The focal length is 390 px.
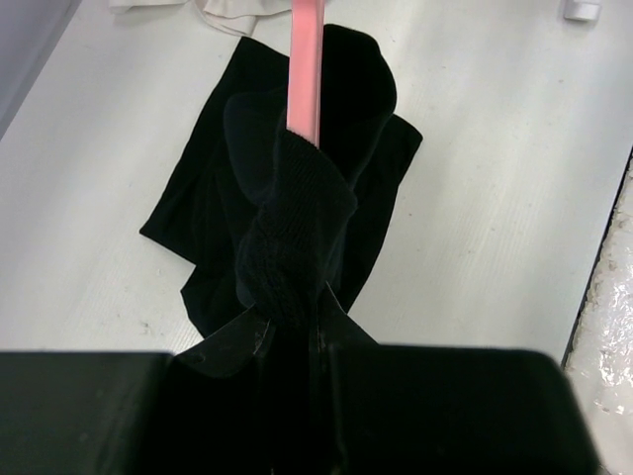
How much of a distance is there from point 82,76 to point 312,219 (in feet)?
1.727

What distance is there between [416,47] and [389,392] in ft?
1.656

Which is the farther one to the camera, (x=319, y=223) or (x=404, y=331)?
(x=404, y=331)

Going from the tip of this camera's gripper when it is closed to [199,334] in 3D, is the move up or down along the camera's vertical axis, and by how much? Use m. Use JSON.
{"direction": "down", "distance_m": 0.082}

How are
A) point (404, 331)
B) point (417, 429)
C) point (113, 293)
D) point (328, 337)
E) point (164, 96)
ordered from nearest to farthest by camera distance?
point (417, 429) < point (328, 337) < point (404, 331) < point (113, 293) < point (164, 96)

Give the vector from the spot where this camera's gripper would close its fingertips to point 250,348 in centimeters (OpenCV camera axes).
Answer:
(-0.8, 0.5, -6.8)

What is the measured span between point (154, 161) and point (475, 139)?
37.2cm

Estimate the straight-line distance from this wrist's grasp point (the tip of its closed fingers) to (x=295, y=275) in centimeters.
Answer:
4.8

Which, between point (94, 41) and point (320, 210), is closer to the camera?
point (320, 210)

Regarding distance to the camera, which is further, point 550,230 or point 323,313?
point 550,230

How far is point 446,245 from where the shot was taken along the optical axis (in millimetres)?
412

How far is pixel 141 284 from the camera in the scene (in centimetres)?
43.4

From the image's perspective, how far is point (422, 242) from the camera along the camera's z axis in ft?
1.362

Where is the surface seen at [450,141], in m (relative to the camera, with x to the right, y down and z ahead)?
(0.155, -0.115, 0.433)

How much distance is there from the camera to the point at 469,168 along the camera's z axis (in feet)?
1.396

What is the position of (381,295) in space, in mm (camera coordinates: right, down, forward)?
(72, 55, 409)

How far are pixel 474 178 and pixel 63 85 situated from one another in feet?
1.699

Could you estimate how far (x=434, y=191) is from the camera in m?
0.424

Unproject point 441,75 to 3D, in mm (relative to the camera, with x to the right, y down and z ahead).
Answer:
(150, -195, 448)

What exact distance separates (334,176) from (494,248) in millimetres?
354

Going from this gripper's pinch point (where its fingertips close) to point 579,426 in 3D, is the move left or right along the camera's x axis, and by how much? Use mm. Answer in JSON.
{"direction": "right", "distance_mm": 26}

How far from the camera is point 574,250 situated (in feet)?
1.314

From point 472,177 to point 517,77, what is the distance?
134 millimetres

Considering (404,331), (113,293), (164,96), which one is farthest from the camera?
(164,96)

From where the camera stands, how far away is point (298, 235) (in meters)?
0.104

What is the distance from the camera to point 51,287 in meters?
0.442

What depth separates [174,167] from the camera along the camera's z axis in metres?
0.455
